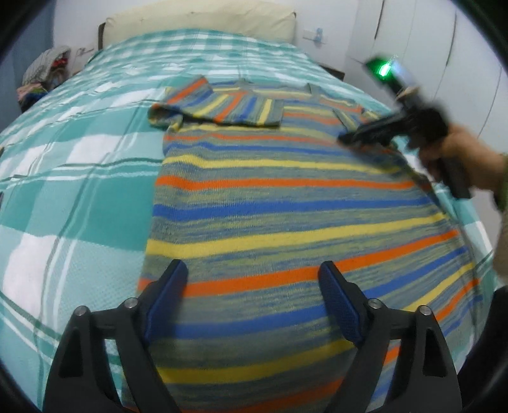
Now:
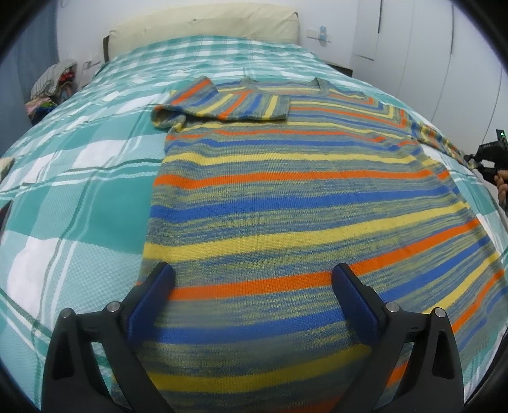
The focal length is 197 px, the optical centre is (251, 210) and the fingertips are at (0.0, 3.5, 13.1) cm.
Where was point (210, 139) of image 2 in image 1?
[207, 143]
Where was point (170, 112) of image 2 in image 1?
[167, 111]
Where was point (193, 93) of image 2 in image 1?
[190, 92]
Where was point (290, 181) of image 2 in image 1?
[284, 187]
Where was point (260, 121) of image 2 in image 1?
[254, 126]
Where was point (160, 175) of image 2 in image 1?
[161, 175]
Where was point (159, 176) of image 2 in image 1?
[160, 177]
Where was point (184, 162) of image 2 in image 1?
[184, 164]
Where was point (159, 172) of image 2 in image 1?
[160, 172]
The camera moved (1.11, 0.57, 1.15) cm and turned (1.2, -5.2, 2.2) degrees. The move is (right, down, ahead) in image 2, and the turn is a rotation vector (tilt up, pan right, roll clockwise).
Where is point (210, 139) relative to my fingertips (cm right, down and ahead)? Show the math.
Same point in image 1: (207, 143)
Lens distortion: small
Without the rotation = (207, 143) rotated by (-1.2, 5.2, -2.2) degrees = (223, 150)
Shift in x = 223 - 210 = 13 px
Pixels from centre = 223 - 251 = -28 px
Depth = (focal length × move right - pixels from centre × move ahead) / shift = (197 × 1.11 - (-28) × 1.15) / 13 = (218.67 - (-32.2)) / 13 = 250.87 / 13 = 19.3 cm
Right of the camera ≈ -4.3 cm
Down from the camera ≈ -7.3 cm
Offset = (right, down, depth) - fingertips = (-4.3, -7.3, 19.3) - (0.0, 3.5, 13.1) = (-4.3, -10.8, 6.2) cm
If I closed now, would that point be between the fingertips? no
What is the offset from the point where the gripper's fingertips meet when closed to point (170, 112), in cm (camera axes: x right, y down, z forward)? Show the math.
Same point in image 1: (167, 111)
Lens distortion: too large to triangulate
Depth ≈ 22.1 cm
Right of the camera ≈ -10.7 cm
Down from the camera ≈ -12.9 cm
Offset = (right, down, depth) - fingertips = (-10.7, -12.9, 22.1) - (0.0, 3.5, 13.1) = (-10.7, -16.4, 9.0) cm
If I closed now, would that point be between the fingertips? no
